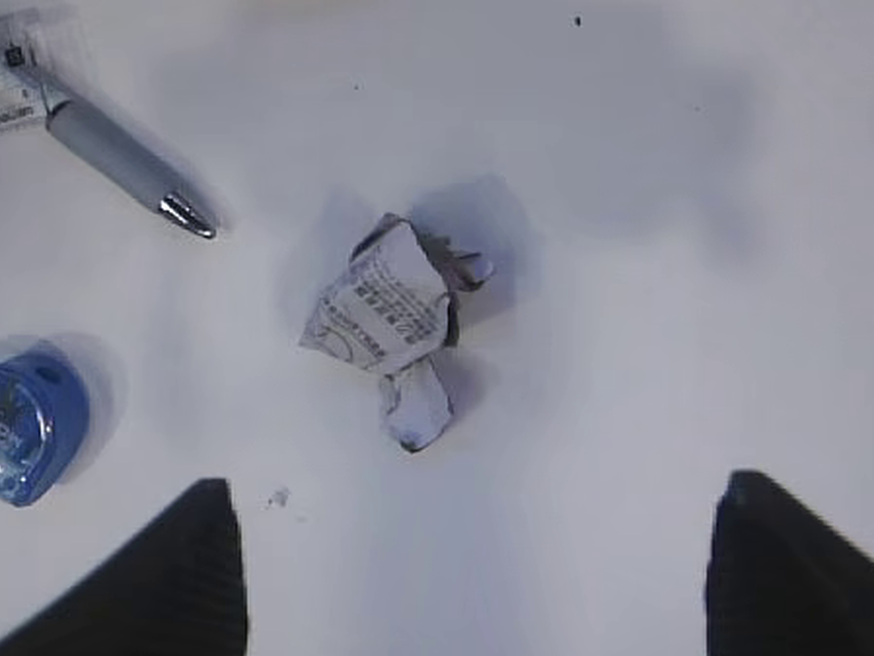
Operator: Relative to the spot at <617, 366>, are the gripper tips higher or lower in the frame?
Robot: lower
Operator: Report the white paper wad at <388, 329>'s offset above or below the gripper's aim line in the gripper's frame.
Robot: down 41 mm
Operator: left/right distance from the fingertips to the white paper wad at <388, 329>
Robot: left 20 mm
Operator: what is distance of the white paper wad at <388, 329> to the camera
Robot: 260 mm
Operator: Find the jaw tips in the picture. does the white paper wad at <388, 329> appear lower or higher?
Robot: higher
